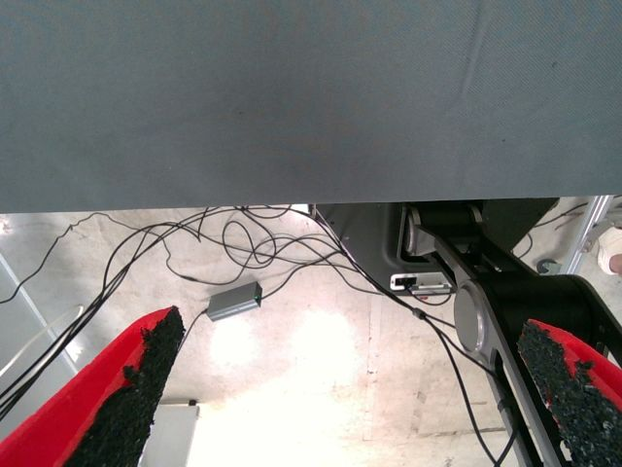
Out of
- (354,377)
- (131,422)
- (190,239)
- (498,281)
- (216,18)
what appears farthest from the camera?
(354,377)

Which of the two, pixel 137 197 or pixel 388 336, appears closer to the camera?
pixel 137 197

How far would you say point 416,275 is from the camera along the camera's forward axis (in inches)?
41.02

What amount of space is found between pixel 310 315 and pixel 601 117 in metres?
1.44

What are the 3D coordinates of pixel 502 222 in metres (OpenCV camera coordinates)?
(0.466, -0.038, 0.946)

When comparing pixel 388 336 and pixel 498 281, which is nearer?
pixel 498 281

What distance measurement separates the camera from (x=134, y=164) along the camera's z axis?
229mm

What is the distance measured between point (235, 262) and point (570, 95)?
128.6 centimetres

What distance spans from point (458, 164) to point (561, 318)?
0.40m

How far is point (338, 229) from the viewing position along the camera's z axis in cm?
95.9

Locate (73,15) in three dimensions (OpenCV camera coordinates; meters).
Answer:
(-0.118, -0.108, 0.181)

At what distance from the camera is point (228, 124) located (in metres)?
0.22

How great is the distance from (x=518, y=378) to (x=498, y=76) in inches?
15.05

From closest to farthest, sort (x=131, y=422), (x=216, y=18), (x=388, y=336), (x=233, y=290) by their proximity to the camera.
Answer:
(x=131, y=422)
(x=216, y=18)
(x=233, y=290)
(x=388, y=336)

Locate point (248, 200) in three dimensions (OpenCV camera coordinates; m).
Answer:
(-0.045, -0.024, 0.247)

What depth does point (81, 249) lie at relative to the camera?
4.440ft

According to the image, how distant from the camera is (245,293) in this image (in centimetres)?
143.8

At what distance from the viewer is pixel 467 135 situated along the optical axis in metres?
0.23

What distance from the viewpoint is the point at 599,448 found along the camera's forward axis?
7.2 cm

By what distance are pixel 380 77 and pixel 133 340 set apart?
18.2cm

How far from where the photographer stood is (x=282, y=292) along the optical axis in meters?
1.50

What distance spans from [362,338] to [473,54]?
1581 millimetres

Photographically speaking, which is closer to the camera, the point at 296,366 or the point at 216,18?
the point at 216,18
